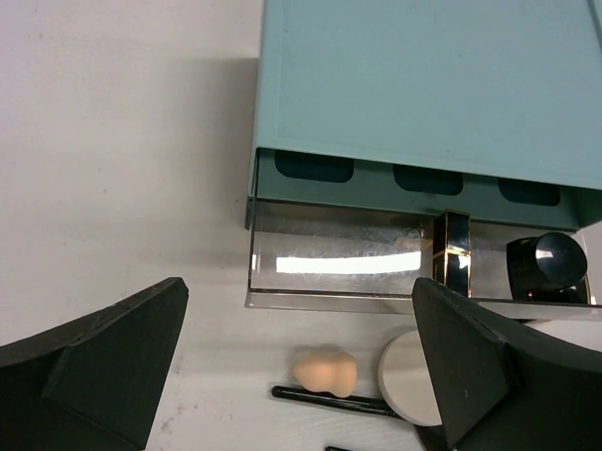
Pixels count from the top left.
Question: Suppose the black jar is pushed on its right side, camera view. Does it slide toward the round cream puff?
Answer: yes

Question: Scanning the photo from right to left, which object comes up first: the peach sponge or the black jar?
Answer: the black jar

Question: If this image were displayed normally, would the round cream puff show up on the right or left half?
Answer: right

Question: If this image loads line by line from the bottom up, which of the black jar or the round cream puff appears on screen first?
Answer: the round cream puff

